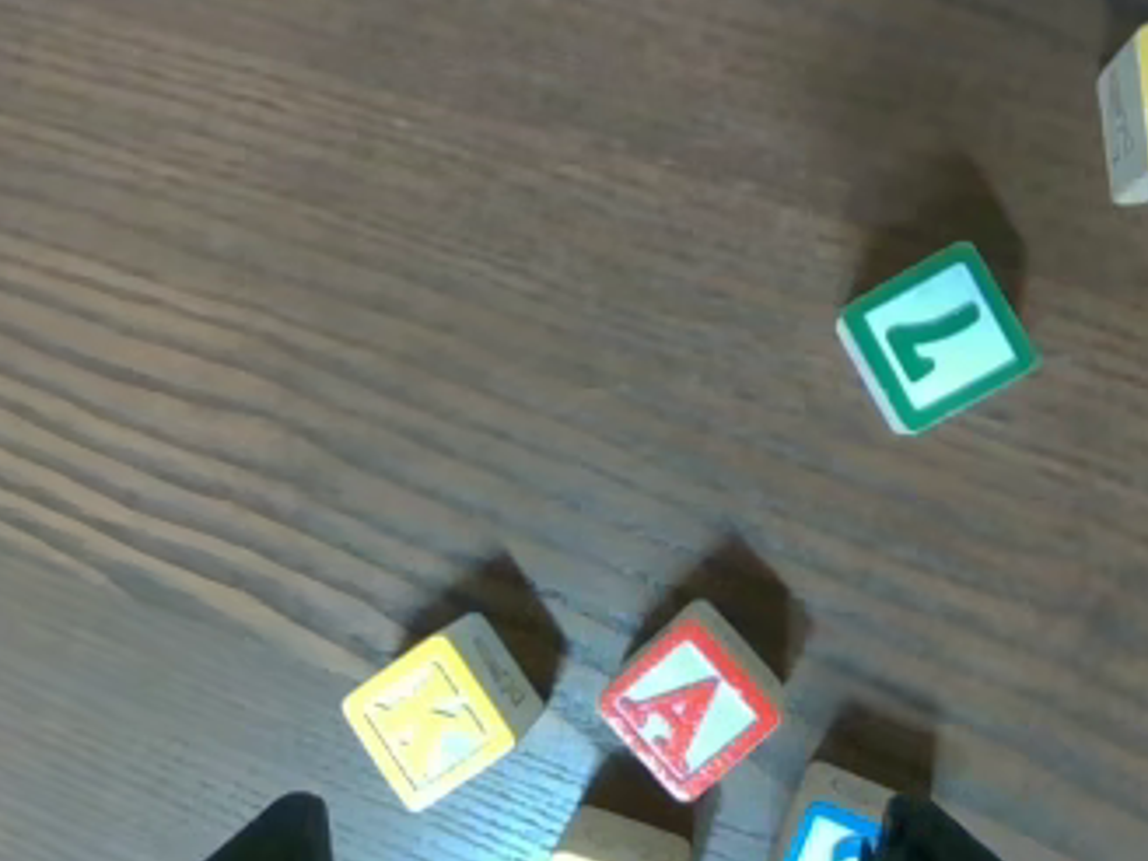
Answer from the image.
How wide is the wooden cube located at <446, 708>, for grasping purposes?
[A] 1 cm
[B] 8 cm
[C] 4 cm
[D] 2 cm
[C] 4 cm

